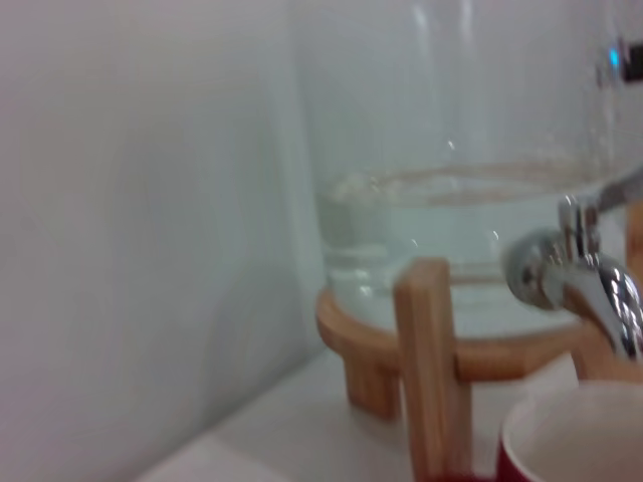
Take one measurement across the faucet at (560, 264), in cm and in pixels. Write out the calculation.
Physical size: about 4.5 cm
Opposite edges: (502, 264), (620, 264)
Apparent size = 620 - 502 = 118 px
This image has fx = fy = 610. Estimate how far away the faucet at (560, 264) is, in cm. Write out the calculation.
Depth = focal length * physical size / apparent size = 610 * 4.5 / 118 = 23.3 cm
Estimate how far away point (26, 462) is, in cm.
32.7
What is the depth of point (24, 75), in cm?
30.2
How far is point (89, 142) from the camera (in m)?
0.334
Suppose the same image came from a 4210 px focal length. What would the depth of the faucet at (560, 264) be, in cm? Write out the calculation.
Depth = focal length * physical size / apparent size = 4210 * 4.5 / 118 = 160.6 cm
